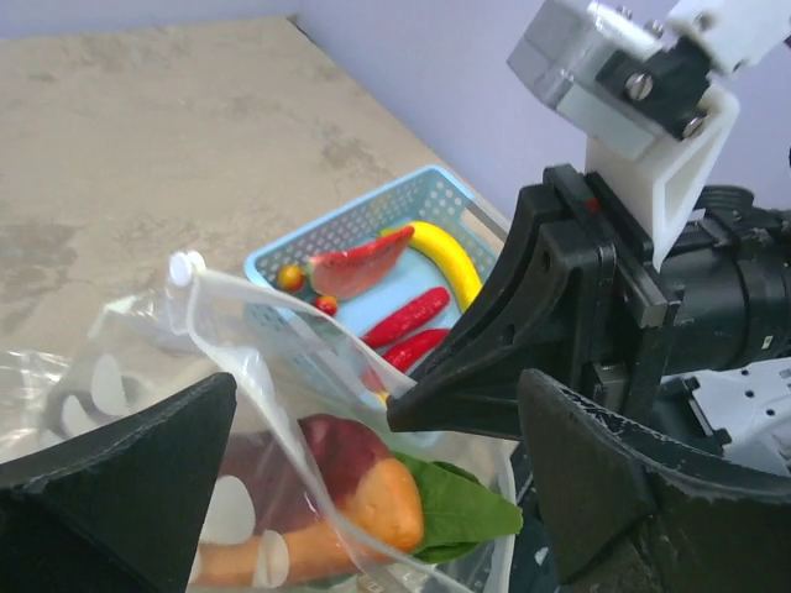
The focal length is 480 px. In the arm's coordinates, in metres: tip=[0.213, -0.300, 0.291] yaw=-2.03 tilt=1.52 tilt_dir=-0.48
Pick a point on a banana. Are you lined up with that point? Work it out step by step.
Banana: pixel (429, 240)
Going straight down, the gripper lands at: (307, 471)
Error right in the image ≈ 0.143 m
Error up in the image ≈ 0.345 m
Image right, in the arm's axes = (cos(yaw), sin(yaw)) = (cos(-2.03), sin(-2.03)) = (-0.443, -0.896)
Image up, in the arm's axes = (-sin(yaw), cos(yaw)) = (0.896, -0.443)
Move = error right × image right + error up × image up = 0.143 × (-0.443, -0.896) + 0.345 × (0.896, -0.443) = (0.246, -0.281) m
Goal = tip + move = (0.213, -0.300) + (0.246, -0.281) = (0.459, -0.581) m
Distance to move = √(0.246² + (-0.281)²) = 0.373 m
Lined up (within 0.02 m)? 0.373 ≥ 0.02, so no
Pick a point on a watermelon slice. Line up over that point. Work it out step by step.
Watermelon slice: pixel (341, 274)
Going straight down, the gripper lands at: (307, 471)
Error right in the image ≈ 0.038 m
Error up in the image ≈ 0.243 m
Image right, in the arm's axes = (cos(yaw), sin(yaw)) = (cos(-2.03), sin(-2.03)) = (-0.443, -0.896)
Image up, in the arm's axes = (-sin(yaw), cos(yaw)) = (0.896, -0.443)
Move = error right × image right + error up × image up = 0.038 × (-0.443, -0.896) + 0.243 × (0.896, -0.443) = (0.201, -0.142) m
Goal = tip + move = (0.213, -0.300) + (0.201, -0.142) = (0.414, -0.442) m
Distance to move = √(0.201² + (-0.142)²) = 0.246 m
Lined up already (within 0.02 m)? 0.246 ≥ 0.02, so no
